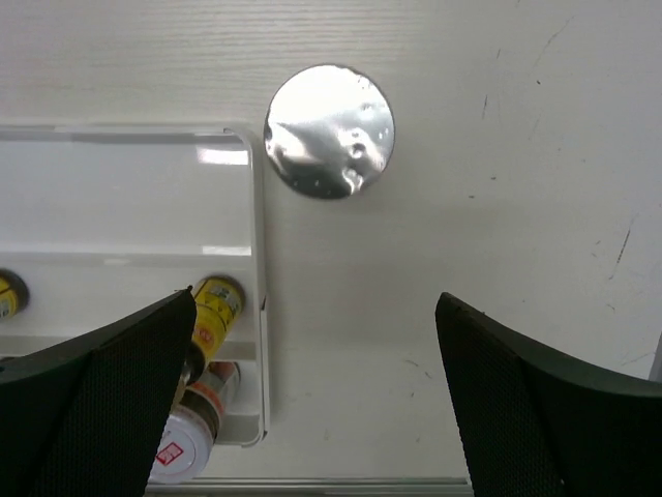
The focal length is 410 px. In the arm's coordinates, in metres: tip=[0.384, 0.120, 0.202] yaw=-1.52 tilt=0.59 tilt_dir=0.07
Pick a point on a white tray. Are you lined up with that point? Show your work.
White tray: at (120, 214)
Spot straight below the gripper: (327, 205)
Gap right in the image ≈ -0.169 m
Gap up in the image ≈ -0.006 m
Image right, in the arm's axes = (cos(yaw), sin(yaw)) = (cos(-1.52), sin(-1.52)) = (0.051, -0.999)
Image up, in the arm's axes = (-sin(yaw), cos(yaw)) = (0.999, 0.051)
Move = gap right × image right + gap up × image up = -0.169 × (0.051, -0.999) + (-0.006) × (0.999, 0.051) = (-0.015, 0.169) m
Goal = tip + move = (0.384, 0.120) + (-0.015, 0.169) = (0.369, 0.289) m
Distance to move = √((-0.015)² + 0.169²) = 0.170 m
Lined up (within 0.02 m)? 0.170 ≥ 0.02, so no
